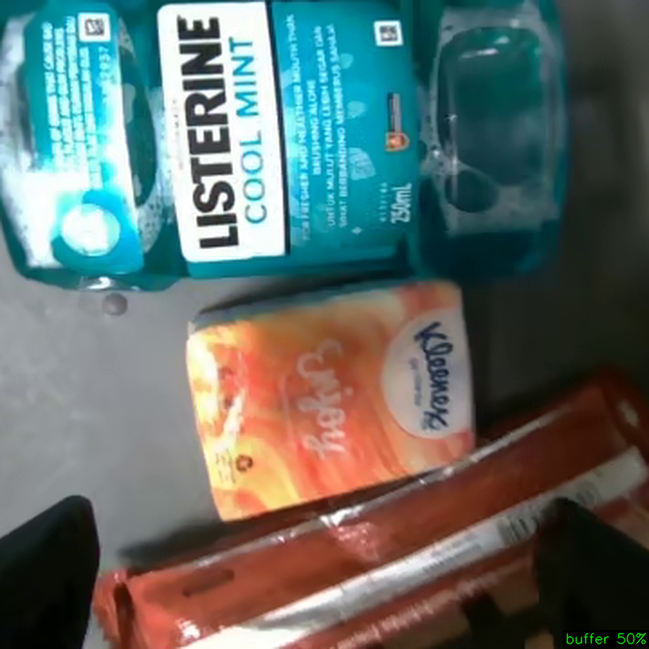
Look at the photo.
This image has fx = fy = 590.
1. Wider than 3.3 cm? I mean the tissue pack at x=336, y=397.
yes
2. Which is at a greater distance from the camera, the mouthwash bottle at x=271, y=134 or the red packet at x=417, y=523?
the red packet
